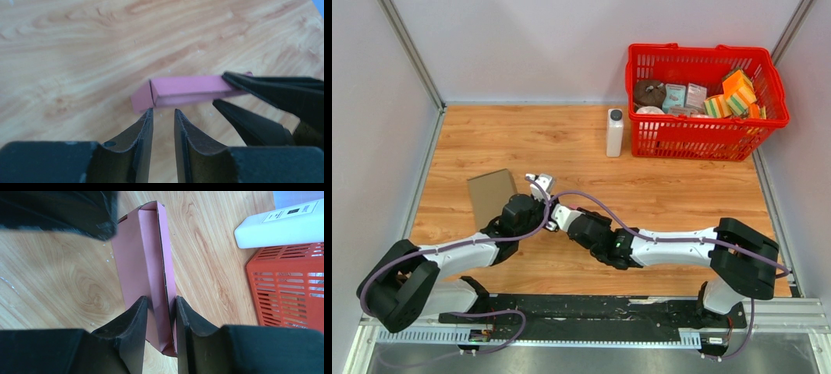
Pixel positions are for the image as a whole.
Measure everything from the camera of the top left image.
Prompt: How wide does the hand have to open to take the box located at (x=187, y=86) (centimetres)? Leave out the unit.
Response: 2.7

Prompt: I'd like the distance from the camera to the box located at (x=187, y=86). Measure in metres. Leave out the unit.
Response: 0.152

